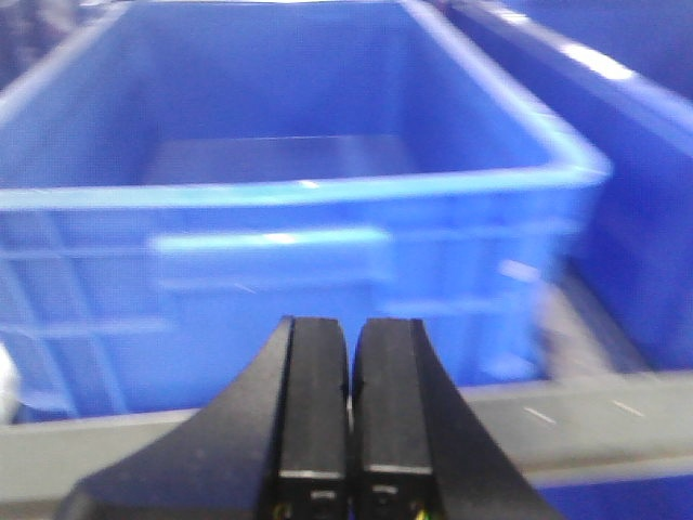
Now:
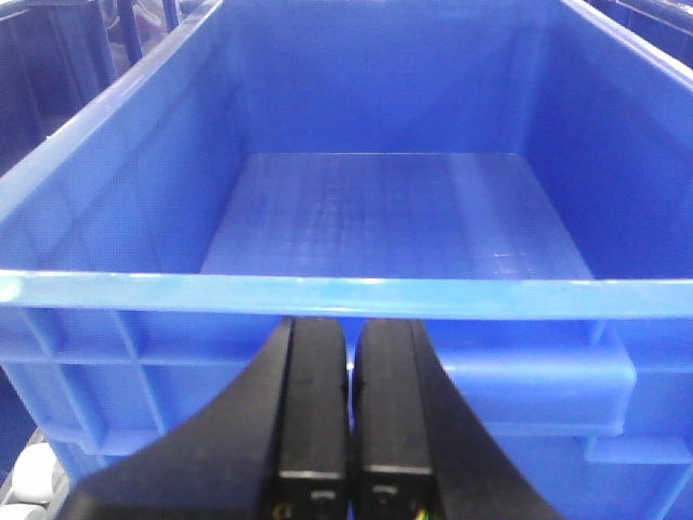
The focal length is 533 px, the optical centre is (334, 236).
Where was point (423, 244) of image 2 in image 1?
hidden
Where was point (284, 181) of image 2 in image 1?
[190, 163]
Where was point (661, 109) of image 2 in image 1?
[464, 85]
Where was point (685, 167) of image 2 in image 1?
[478, 125]
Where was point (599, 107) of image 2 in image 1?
[435, 89]
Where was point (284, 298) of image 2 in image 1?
[163, 198]
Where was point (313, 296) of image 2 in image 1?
[184, 196]
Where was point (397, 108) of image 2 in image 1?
[288, 98]
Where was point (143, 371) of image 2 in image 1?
[65, 262]
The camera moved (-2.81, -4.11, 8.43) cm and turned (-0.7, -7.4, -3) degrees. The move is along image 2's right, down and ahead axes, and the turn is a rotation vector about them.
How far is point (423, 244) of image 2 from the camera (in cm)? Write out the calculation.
Same point in image 1: hidden, so can't triangulate
Depth: about 43.9 cm
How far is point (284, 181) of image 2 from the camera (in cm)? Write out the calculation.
Same point in image 1: (190, 163)
Lens distortion: small
With the camera's turn undone = (190, 163) rotated by (0.7, 7.4, 3) degrees = (266, 153)
Shift in y = 153 - 181 = -28 px
Pixels from centre = 153 - 236 = -83 px
Depth = (focal length * move down - pixels from centre * move ahead) / shift = (533 * (-4.11) - (-83) * 8.43) / (-28) = (-2190.63 - (-699.69)) / (-28) = -1490.94 / (-28) = 53.2 cm
